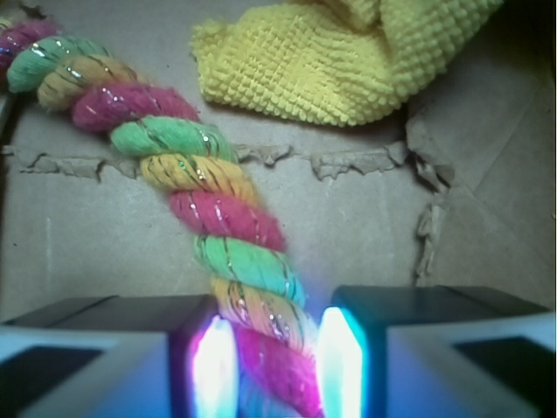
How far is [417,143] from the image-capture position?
70mm

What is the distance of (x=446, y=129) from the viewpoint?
0.07 metres

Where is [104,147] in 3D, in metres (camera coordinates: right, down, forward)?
(-0.040, -0.016, 0.069)

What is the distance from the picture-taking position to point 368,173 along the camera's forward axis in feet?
0.23

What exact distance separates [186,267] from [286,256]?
0.91 inches

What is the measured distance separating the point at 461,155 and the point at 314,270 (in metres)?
0.05

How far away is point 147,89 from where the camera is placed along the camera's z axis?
0.06 meters

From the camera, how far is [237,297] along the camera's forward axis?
61mm

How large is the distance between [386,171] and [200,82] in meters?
0.05

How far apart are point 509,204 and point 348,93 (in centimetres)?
5.1

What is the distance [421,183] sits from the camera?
0.233 feet

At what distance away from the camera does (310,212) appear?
2.74 inches

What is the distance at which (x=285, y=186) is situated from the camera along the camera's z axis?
70 millimetres

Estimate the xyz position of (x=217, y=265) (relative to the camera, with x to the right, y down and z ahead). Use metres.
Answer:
(-0.010, 0.011, 0.061)

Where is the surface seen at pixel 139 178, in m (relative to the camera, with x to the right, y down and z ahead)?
(-0.030, -0.008, 0.069)

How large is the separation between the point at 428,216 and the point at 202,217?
2.15 inches

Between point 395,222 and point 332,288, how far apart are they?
0.89 inches

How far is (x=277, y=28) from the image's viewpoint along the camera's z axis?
69mm
